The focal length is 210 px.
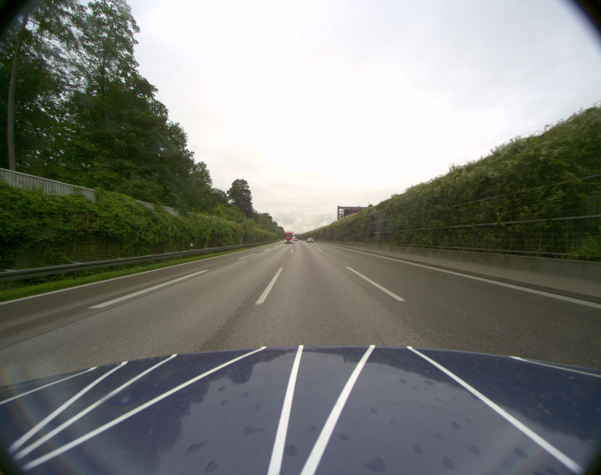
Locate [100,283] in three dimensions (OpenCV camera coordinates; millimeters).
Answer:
(-8609, 1861, 9021)

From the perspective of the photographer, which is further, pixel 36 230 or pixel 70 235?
pixel 70 235

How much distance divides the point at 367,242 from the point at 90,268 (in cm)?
2119

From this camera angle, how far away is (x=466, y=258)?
28.1 feet

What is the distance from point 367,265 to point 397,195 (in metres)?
7.13

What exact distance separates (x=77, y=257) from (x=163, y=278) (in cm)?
484

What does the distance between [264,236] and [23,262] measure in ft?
188

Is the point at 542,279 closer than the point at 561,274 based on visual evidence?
No

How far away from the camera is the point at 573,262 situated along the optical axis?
5.55 m

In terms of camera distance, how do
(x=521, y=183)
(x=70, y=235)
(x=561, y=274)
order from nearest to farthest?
(x=561, y=274) → (x=521, y=183) → (x=70, y=235)

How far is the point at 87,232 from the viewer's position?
10485mm

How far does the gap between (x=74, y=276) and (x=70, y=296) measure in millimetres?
2724

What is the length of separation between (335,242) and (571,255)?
3527 cm

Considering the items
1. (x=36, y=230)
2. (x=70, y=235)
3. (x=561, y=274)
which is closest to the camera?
(x=561, y=274)

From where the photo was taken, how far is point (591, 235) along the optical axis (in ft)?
17.8

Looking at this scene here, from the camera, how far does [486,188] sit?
832cm

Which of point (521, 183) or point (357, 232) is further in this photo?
point (357, 232)

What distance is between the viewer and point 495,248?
8117 mm

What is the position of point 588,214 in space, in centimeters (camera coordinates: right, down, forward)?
(754, -65, 555)

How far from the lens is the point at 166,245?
1735 cm

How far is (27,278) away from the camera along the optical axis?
273 inches

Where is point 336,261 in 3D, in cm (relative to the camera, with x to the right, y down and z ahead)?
(240, 147, 1456)

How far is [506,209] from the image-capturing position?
7.58 meters
